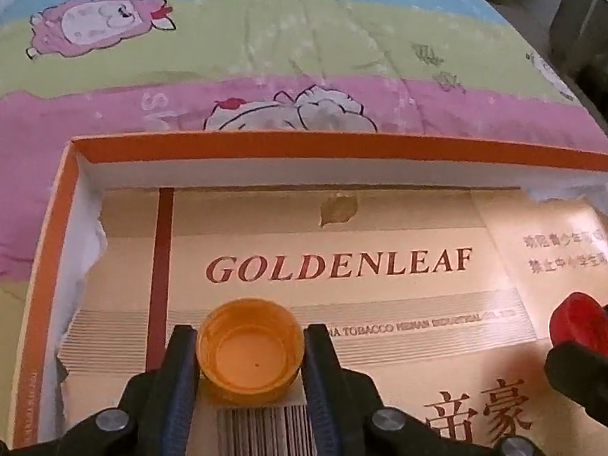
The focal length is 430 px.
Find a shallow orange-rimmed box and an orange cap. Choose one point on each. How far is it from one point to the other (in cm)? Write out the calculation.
Shallow orange-rimmed box: at (247, 158), depth ≈ 17.6 cm
Orange cap: at (250, 342), depth ≈ 11.8 cm
Difference across the image ≈ 6.0 cm
Depth difference = 17.6 - 11.8 = 5.8 cm
Distance = √(difference across the image² + depth difference²) = √(6.0² + 5.8²) = 8.3 cm
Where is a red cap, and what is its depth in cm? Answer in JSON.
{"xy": [578, 320], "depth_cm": 12.0}
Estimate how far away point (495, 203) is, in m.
0.192
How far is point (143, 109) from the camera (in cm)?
22.4
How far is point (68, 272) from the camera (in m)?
0.148
